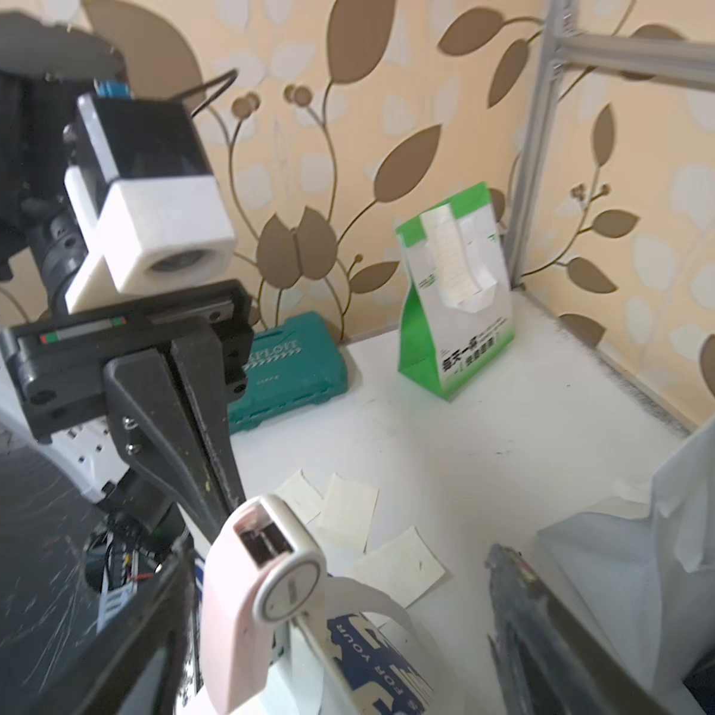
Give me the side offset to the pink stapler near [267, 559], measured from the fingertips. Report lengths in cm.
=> Left by 2.2 centimeters
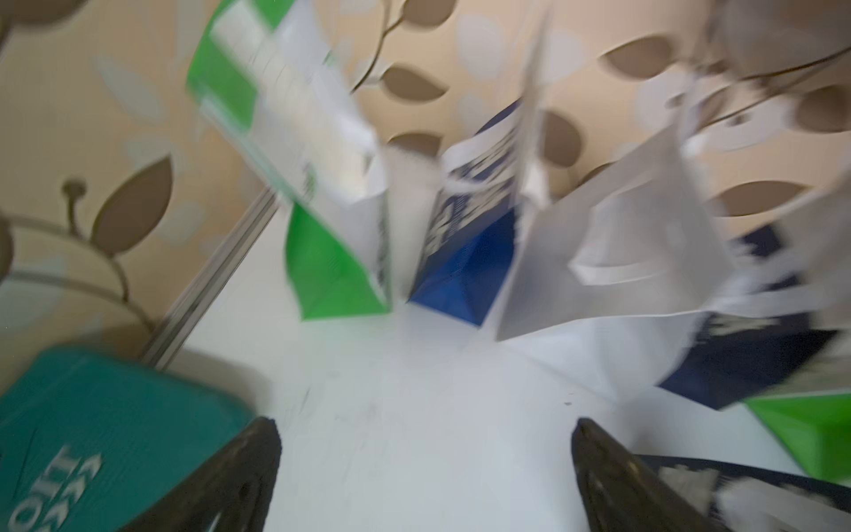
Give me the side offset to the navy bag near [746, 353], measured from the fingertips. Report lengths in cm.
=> Right by 31.3 centimeters
